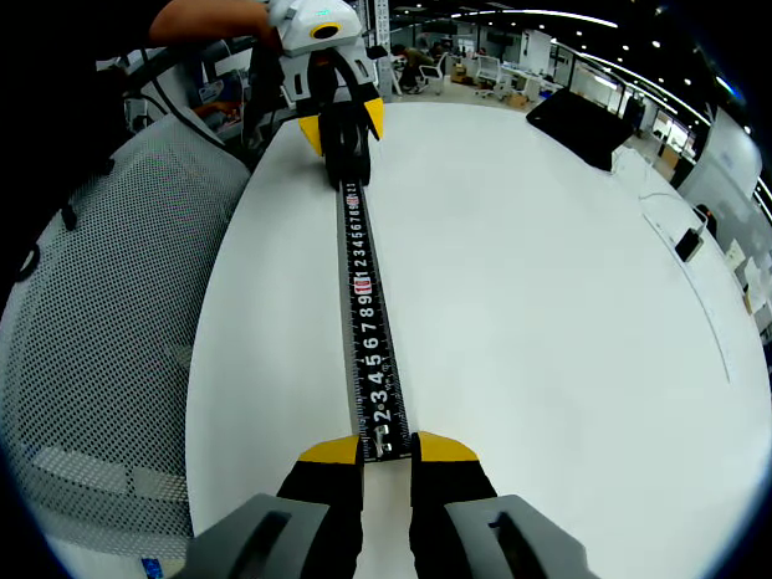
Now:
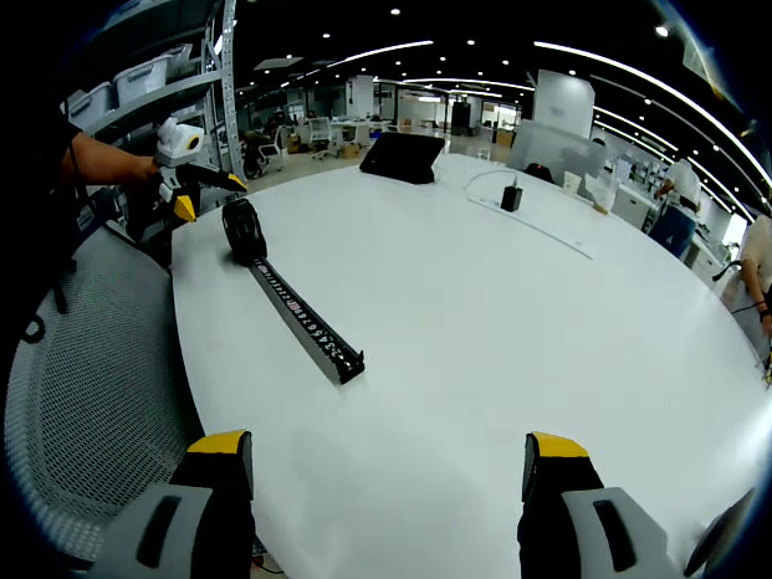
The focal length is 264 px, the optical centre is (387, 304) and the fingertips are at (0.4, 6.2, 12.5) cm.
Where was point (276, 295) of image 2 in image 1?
[345, 238]
